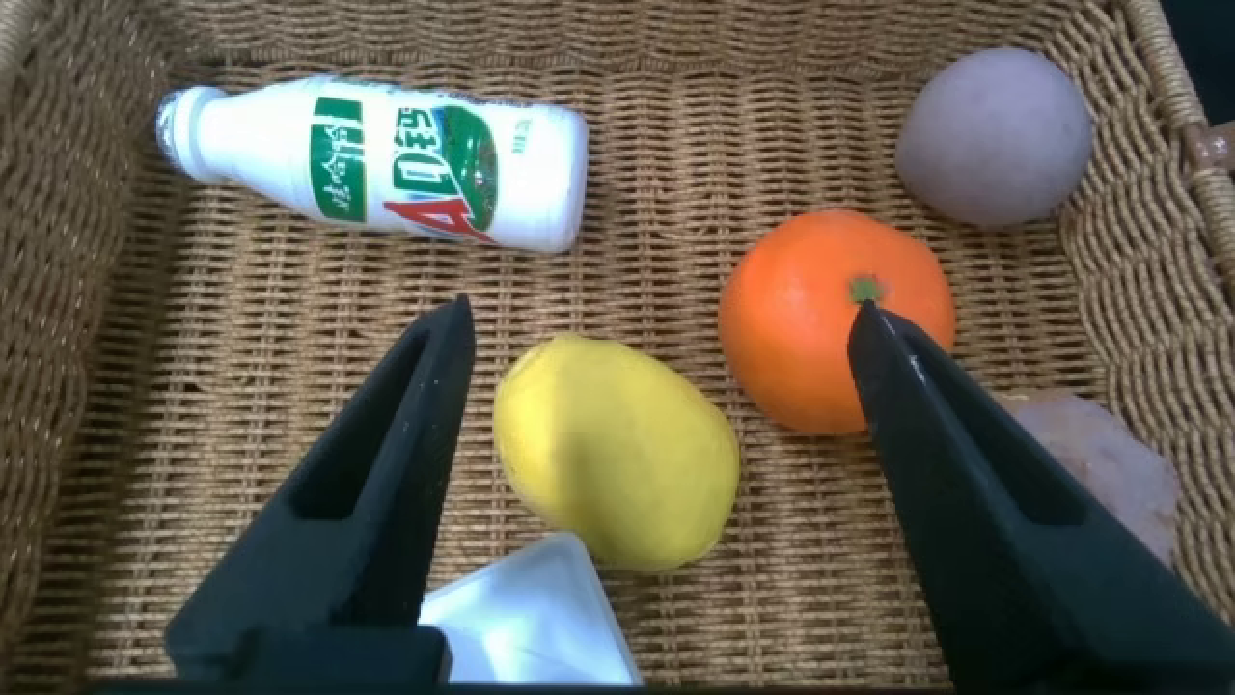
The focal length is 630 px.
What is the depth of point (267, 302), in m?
0.238
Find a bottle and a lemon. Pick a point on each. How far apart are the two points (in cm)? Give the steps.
Bottle: pixel (444, 165), depth ≈ 20.4 cm
Lemon: pixel (614, 437), depth ≈ 16.7 cm
Gap in the image plane ≈ 10.0 cm
Depth gap = 20.4 − 16.7 = 3.7 cm
Straight-line distance = √(gap in the image plane² + depth gap²) = √(10.0² + 3.7²) = 10.7 cm
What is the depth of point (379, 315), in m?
0.239
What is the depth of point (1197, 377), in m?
0.209
